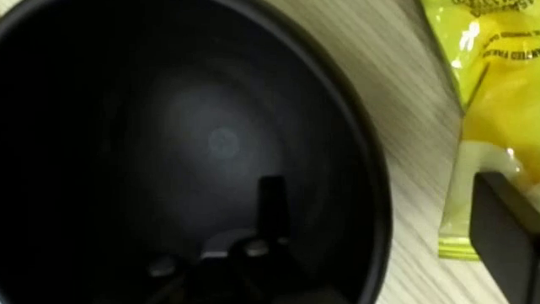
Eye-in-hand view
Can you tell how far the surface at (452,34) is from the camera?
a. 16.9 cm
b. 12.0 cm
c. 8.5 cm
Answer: a.
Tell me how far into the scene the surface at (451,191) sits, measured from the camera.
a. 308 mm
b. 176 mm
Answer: b.
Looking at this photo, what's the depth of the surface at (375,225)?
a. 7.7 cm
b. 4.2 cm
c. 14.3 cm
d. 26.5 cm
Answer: c.
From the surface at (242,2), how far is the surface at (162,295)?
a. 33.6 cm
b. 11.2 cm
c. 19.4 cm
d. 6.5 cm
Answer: d.
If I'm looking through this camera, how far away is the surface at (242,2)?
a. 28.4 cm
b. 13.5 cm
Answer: b.
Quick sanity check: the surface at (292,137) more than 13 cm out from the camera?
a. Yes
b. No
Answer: a.
